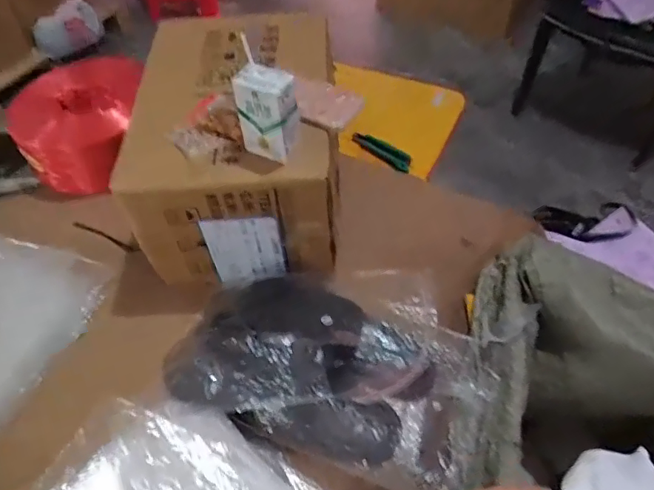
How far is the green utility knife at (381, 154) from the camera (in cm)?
99.6
